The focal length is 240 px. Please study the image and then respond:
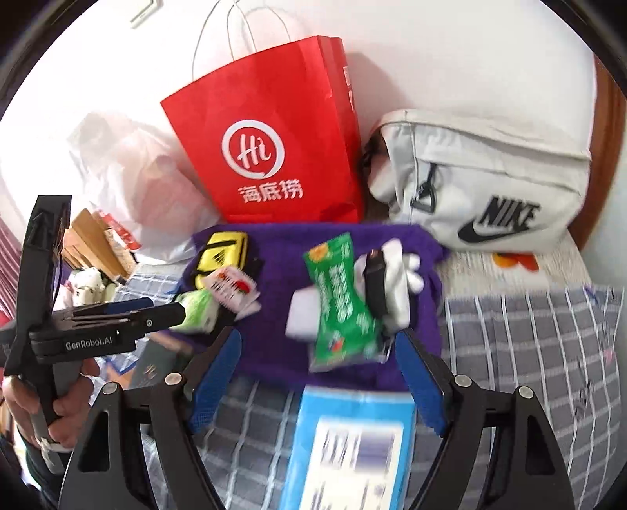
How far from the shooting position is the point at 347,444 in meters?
0.138

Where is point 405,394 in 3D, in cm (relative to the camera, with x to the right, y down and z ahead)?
(6.6, 9.6, 15.6)

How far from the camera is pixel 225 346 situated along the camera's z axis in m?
0.092

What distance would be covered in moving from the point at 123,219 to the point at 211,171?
16.4 centimetres

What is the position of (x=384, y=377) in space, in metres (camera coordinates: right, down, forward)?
(0.060, 0.100, 0.197)

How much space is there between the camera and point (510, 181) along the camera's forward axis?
20.1cm

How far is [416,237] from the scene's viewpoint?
0.278 metres

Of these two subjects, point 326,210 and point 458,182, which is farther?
point 326,210

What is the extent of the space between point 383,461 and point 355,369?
10.0 cm

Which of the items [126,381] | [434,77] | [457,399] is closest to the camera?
[457,399]

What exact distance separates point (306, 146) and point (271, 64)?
0.106 m

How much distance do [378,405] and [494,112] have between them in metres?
0.418

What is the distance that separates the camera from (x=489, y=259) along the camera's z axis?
0.895 feet

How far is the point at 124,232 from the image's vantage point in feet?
1.005

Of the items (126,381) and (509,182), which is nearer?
(509,182)

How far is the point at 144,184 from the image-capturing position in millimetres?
282

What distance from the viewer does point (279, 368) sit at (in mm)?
214

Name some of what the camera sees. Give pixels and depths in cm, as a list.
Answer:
- long green foil packet (339,302): 21.4 cm
